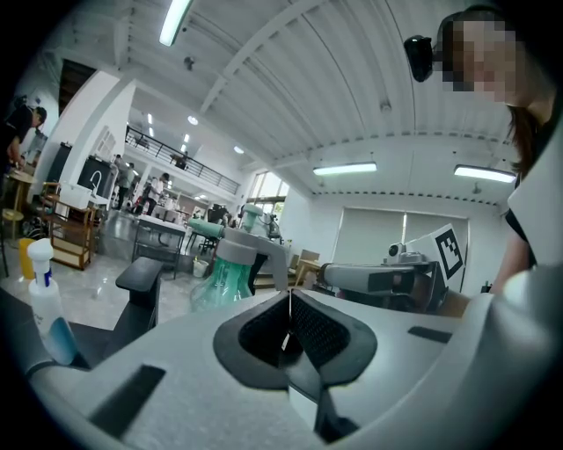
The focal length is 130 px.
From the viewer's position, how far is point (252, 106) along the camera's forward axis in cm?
168.4

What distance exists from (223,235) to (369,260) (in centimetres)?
381.2

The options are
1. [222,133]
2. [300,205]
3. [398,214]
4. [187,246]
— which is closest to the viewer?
[222,133]

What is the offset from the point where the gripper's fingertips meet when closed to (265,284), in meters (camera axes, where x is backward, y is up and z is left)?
(-2.528, -1.222, 0.423)

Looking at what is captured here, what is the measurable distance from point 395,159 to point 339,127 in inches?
46.19

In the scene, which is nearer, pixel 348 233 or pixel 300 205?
pixel 348 233

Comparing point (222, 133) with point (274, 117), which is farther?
point (222, 133)

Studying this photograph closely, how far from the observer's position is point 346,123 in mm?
1582

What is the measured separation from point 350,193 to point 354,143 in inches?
81.02

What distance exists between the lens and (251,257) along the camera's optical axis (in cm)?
21.8

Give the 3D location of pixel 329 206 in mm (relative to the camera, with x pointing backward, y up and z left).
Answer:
(-4040, 562, -1397)

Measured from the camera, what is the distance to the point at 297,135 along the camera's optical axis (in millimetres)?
2145

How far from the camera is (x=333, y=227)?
3.840 m

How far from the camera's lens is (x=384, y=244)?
293.5 cm

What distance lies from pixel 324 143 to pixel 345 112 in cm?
77.4

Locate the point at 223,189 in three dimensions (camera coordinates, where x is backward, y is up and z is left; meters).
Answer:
(-4.609, 1.291, 2.309)

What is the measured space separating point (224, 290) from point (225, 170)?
5.216 meters

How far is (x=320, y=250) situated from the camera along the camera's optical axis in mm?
3935

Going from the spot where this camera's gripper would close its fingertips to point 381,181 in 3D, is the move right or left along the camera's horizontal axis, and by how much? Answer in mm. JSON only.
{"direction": "right", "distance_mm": 2221}

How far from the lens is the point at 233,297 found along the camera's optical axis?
20.3cm

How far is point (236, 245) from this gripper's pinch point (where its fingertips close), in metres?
0.132

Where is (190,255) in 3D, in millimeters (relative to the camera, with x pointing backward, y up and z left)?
(-2110, -579, 1736)

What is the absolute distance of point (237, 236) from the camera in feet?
0.700

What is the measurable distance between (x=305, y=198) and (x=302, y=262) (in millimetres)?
2025

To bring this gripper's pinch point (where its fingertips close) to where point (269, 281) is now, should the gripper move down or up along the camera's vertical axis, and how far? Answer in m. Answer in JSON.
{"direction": "down", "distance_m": 1.253}

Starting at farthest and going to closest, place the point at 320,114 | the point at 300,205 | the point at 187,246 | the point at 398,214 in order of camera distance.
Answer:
the point at 300,205
the point at 398,214
the point at 187,246
the point at 320,114

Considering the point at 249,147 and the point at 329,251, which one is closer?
the point at 249,147
